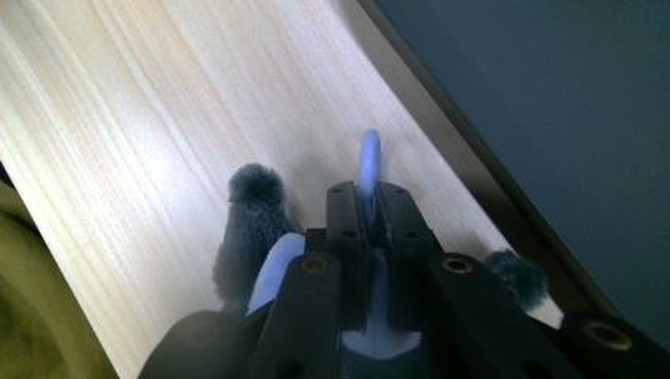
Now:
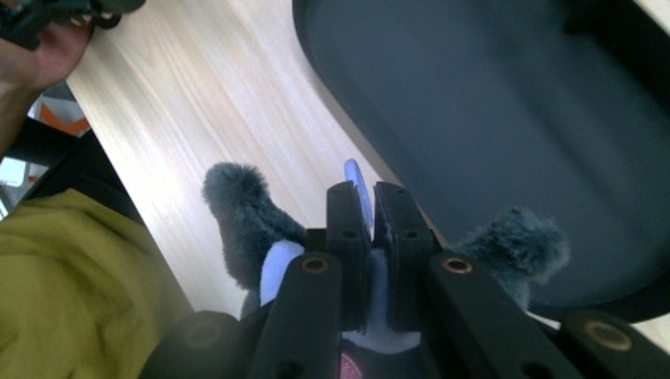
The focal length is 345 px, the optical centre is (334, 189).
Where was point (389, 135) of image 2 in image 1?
[489, 101]
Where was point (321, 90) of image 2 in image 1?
[351, 15]
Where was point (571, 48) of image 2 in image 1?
out of view
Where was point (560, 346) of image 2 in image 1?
on the gripper
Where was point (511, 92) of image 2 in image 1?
out of view
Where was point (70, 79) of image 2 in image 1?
out of view
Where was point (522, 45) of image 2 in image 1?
out of view
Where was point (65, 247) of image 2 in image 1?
out of view
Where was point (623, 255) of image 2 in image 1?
out of view
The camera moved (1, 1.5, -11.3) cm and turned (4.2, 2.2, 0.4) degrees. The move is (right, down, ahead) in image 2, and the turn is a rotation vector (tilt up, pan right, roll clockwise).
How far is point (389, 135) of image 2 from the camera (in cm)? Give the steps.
Same point in image 1: (489, 101)
Lens distortion: small
With the camera's turn undone = (489, 101) rotated by (-4.2, -2.2, -0.4) degrees = (471, 128)
Shift in x = 471 - 389 = 82 px
Pixels from centre = 471 - 334 = 137 px
Depth = (focal length * move right - pixels from centre * move ahead) / shift = (345 * 1 - 137 * (-11.3)) / 82 = (345 - (-1548.1)) / 82 = 1893.1 / 82 = 23.1 cm
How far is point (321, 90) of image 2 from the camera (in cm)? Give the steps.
Same point in image 1: (351, 15)
Lens distortion: small
With the camera's turn undone = (351, 15) rotated by (-4.2, -2.2, -0.4) degrees = (336, 46)
Shift in y = 46 - 90 = -44 px
Pixels from centre = 46 - 189 = -143 px
Depth = (focal length * move down - pixels from centre * move ahead) / shift = (345 * 1.5 - (-143) * (-11.3)) / (-44) = (517.5 - 1615.9) / (-44) = -1098.4 / (-44) = 25.0 cm
